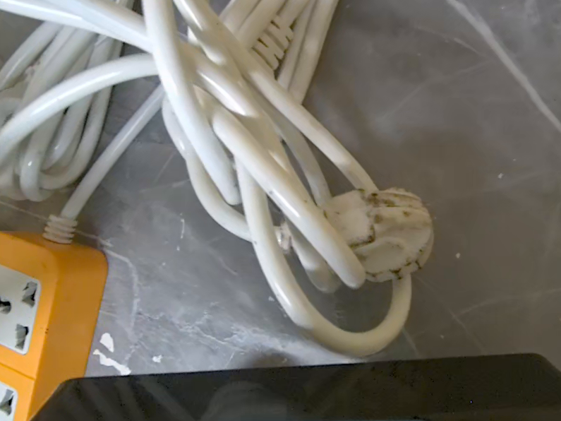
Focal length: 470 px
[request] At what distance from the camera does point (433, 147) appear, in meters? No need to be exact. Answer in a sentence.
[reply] The z-distance from the camera to point (433, 147) is 0.20 meters.
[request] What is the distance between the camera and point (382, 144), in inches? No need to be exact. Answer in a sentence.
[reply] Looking through the camera, point (382, 144) is about 8 inches away.
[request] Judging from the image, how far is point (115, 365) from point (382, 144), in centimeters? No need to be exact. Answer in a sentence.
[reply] A straight line from point (115, 365) to point (382, 144) would be 17 centimeters long.
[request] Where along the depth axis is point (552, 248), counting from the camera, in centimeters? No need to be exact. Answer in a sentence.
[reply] The z-distance from the camera to point (552, 248) is 18 centimeters.
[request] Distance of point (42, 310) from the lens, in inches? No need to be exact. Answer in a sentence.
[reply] The estimated depth of point (42, 310) from the camera is 9 inches.
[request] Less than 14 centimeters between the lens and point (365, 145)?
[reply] No.
